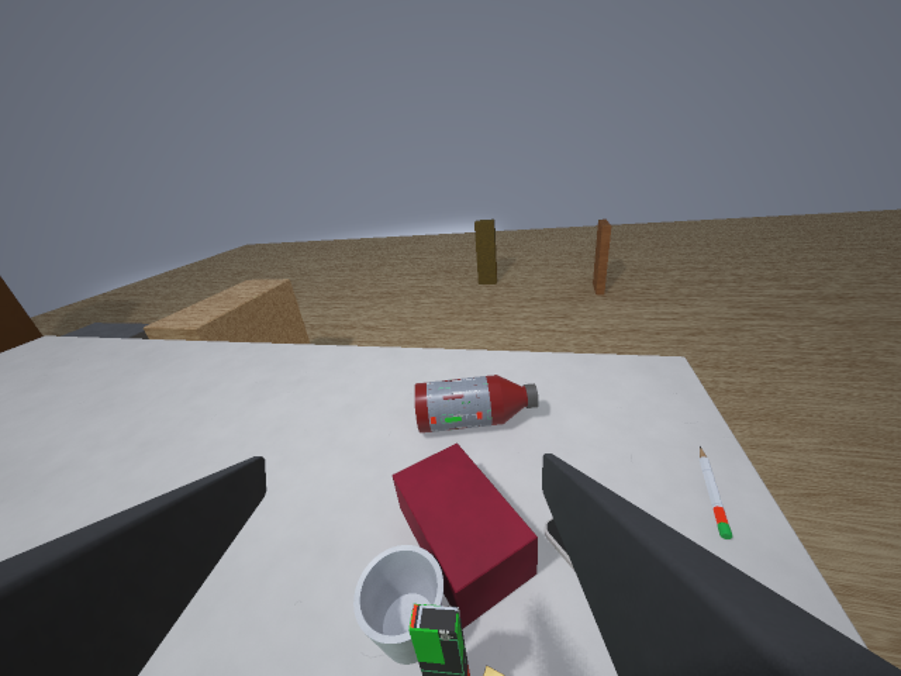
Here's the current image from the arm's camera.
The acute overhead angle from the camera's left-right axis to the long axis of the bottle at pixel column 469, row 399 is 3°.
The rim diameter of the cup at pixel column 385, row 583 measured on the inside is 0.053 metres.
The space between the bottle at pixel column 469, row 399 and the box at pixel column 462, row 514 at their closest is 0.055 metres.
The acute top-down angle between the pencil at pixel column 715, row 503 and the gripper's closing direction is 67°.
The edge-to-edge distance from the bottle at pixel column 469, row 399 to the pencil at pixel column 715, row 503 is 0.169 metres.
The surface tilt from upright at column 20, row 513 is 90°.
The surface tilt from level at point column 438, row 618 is 0°.
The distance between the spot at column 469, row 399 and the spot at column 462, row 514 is 0.148 metres.
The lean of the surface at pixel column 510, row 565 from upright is 1°.
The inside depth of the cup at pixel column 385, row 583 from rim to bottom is 0.043 metres.
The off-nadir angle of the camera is 63°.
